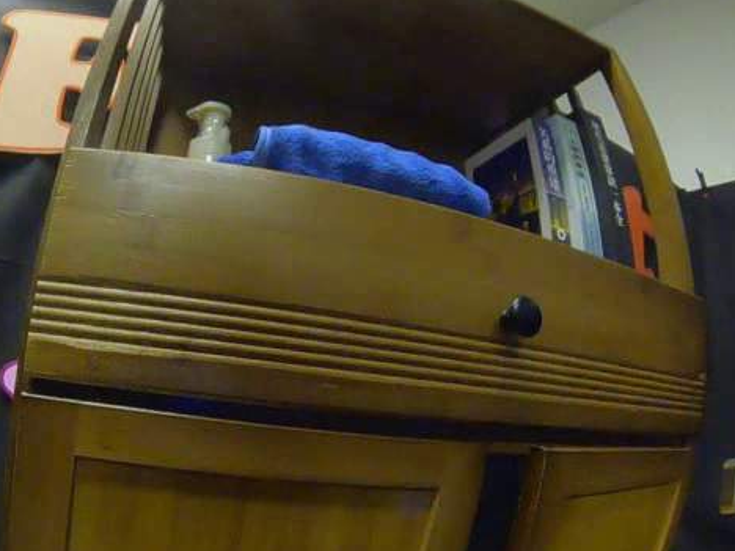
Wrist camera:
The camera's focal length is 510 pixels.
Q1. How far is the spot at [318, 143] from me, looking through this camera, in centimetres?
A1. I'd say 33.4 centimetres.

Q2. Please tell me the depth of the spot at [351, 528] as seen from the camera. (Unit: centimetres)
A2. 24.7 centimetres.

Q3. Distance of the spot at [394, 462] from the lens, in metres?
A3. Looks like 0.262 metres.

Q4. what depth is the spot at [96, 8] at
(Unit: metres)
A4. It's 0.677 metres away.

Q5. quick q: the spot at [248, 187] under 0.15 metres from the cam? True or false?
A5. false

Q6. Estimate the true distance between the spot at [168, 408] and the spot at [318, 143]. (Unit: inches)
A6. Somewhere around 8.6 inches.

